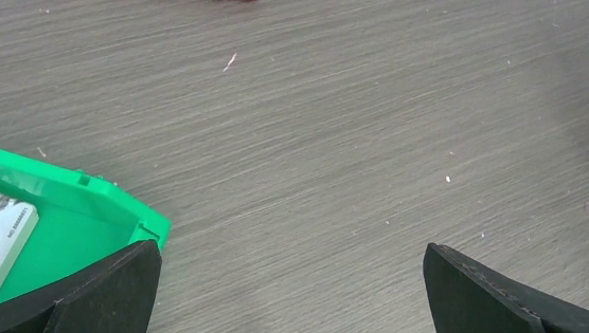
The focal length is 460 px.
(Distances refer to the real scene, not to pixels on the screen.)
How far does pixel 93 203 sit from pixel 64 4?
0.732 feet

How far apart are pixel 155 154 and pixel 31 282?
140 mm

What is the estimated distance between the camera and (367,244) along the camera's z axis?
404 millimetres

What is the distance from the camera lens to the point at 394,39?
19.57 inches

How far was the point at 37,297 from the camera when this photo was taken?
0.312 ft

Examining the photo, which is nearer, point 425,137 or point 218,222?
point 218,222

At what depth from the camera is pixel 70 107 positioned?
1.326 feet

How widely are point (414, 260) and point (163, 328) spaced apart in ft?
0.73

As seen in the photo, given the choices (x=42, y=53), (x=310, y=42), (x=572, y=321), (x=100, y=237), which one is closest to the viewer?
(x=572, y=321)

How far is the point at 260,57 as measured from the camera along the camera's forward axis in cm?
45.8

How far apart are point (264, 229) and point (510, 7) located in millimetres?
402

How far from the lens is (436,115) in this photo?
0.47m

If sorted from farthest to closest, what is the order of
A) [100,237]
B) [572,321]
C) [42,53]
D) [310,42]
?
[310,42], [42,53], [100,237], [572,321]

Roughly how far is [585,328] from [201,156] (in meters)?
0.36

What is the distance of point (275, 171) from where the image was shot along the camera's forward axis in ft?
1.36

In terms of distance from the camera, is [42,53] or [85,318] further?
[42,53]

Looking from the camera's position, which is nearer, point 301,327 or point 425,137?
point 301,327

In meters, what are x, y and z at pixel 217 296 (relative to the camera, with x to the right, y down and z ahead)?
(-0.062, 0.106, 0.365)

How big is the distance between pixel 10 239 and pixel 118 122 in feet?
0.42

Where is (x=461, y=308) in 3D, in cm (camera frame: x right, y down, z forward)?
(4.3, 3.6, 11.4)

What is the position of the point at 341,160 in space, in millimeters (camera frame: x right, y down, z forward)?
(44, -6, 431)

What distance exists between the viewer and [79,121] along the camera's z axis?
40.1 cm

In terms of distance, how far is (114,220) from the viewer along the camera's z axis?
0.35 m
